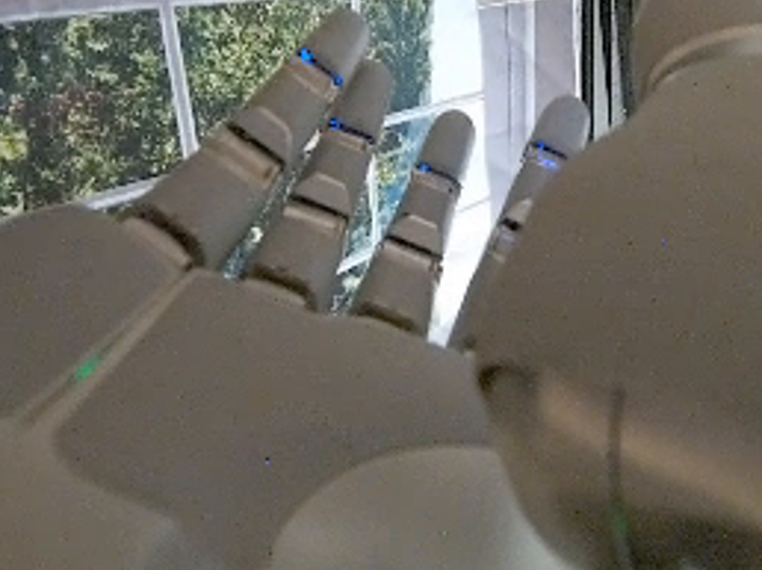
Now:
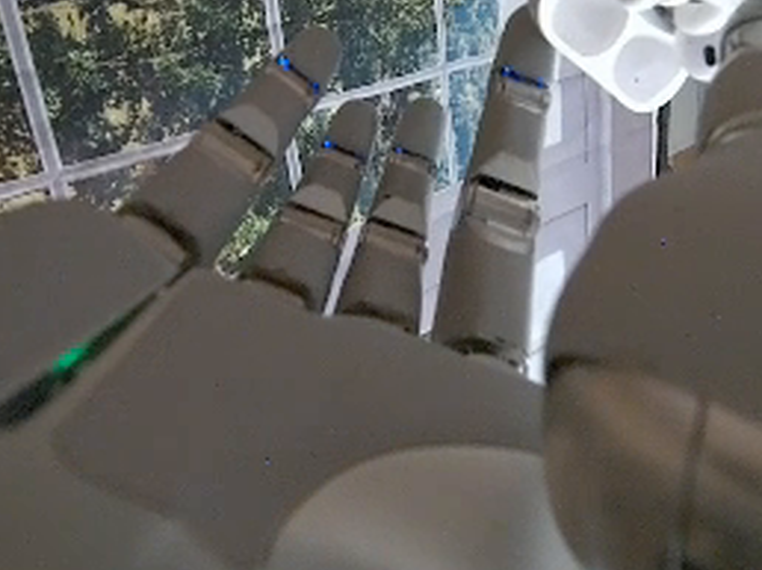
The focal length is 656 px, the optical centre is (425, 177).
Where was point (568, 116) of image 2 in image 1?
hidden
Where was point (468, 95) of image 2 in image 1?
hidden
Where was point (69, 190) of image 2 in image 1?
out of view
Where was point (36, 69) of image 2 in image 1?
out of view
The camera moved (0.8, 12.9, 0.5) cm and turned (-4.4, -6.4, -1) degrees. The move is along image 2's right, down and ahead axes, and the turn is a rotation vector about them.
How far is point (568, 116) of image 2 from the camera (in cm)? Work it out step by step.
In image 1: hidden, so can't triangulate
Depth ~ 88.7 cm
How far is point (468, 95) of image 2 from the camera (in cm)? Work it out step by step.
In image 1: hidden, so can't triangulate
Depth ~ 76.0 cm
